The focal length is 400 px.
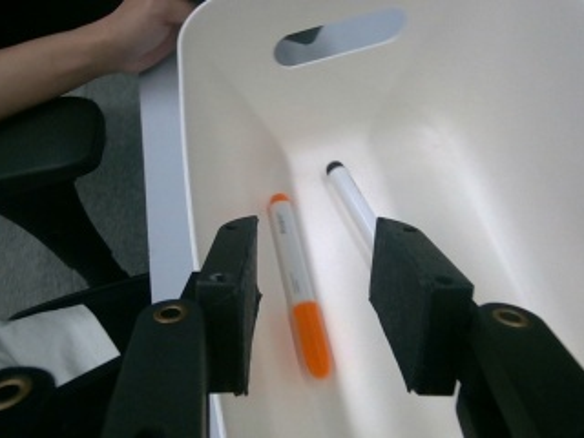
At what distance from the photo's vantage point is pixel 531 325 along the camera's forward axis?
0.066m

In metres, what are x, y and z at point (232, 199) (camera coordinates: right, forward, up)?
(-0.033, 0.217, 0.011)

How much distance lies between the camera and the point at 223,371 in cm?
7.8

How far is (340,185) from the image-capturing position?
30.2 cm

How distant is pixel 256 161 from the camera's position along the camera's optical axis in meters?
0.289

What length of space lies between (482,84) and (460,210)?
0.085 metres

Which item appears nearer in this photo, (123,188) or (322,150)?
(322,150)

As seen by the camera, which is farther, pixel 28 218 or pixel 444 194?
pixel 28 218

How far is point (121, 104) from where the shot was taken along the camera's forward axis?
1357 mm

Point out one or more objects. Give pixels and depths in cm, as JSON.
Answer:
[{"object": "orange marker", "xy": [300, 289], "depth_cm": 26.5}, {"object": "black-capped marker", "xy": [353, 199], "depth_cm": 29.4}]

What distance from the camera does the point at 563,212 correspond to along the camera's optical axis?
226 mm

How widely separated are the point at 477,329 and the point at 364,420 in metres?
0.200

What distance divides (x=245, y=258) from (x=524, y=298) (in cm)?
23.6

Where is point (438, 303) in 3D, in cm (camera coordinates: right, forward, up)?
(2.6, 7.3, -1.5)

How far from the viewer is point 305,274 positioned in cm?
27.3

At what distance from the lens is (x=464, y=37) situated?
0.252 m

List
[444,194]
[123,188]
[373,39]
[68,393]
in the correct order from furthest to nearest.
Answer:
[123,188], [373,39], [444,194], [68,393]

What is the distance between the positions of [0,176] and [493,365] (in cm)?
38.7
